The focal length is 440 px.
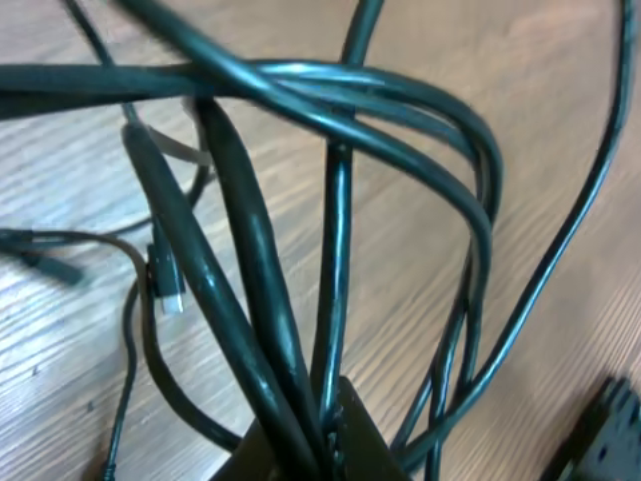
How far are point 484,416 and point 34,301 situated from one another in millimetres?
346

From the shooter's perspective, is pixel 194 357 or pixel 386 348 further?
pixel 386 348

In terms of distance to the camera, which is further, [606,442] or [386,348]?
[606,442]

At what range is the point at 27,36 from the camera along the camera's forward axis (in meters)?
0.28

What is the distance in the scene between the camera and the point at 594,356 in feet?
1.44

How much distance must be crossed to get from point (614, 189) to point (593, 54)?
187mm

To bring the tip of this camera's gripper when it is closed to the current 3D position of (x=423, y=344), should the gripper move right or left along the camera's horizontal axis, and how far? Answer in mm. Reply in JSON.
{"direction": "right", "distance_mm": 86}

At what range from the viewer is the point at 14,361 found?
0.24 metres

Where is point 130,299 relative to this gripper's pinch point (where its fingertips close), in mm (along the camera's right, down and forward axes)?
(-119, 3, 177)

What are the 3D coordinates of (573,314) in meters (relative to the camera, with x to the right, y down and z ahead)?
(0.258, 0.076, 0.439)

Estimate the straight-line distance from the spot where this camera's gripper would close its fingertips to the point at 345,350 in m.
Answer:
0.24

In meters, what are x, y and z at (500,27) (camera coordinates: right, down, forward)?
(0.204, -0.242, 0.490)

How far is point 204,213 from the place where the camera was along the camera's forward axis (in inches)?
12.00

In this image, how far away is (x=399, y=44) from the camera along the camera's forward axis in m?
0.42

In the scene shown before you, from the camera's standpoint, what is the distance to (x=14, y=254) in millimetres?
251

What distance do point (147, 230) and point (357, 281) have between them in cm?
15.9

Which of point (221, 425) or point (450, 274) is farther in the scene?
point (450, 274)

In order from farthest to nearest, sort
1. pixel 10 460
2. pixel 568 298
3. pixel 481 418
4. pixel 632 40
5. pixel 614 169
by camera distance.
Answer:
pixel 632 40
pixel 614 169
pixel 568 298
pixel 481 418
pixel 10 460

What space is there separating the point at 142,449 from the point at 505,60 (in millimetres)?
504

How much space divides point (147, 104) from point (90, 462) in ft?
0.75

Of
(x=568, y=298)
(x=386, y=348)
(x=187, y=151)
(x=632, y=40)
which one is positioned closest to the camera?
(x=187, y=151)

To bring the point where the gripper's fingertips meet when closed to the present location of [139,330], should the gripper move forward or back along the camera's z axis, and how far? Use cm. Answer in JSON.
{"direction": "forward", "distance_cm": 17.5}

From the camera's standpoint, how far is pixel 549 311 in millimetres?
426

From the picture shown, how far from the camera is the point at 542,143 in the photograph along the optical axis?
477 mm

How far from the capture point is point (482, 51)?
468mm

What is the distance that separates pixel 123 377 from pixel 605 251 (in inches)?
19.59

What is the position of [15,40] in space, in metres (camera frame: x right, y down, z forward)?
(-0.195, -0.128, 0.275)
